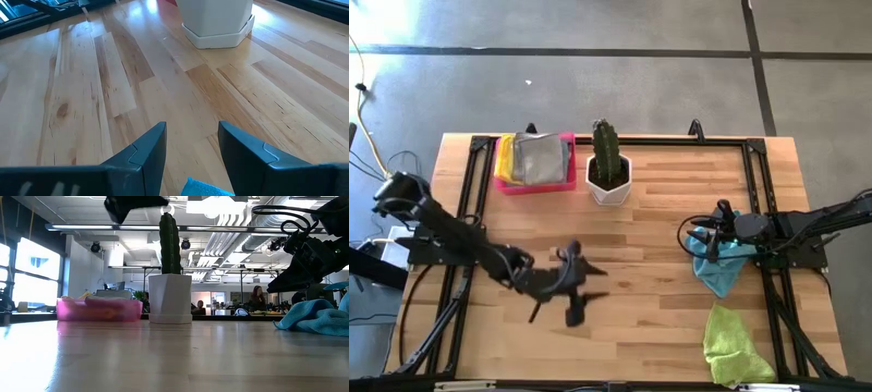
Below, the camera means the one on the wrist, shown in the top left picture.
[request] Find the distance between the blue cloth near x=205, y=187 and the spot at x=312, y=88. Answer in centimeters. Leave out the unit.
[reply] 17.9
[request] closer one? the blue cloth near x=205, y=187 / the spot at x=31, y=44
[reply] blue cloth near x=205, y=187
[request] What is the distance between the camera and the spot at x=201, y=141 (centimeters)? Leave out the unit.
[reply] 19.5
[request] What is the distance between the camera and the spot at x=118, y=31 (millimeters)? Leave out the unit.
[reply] 423
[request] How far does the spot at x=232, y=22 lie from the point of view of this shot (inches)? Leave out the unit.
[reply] 10.6
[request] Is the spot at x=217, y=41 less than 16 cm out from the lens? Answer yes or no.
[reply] no
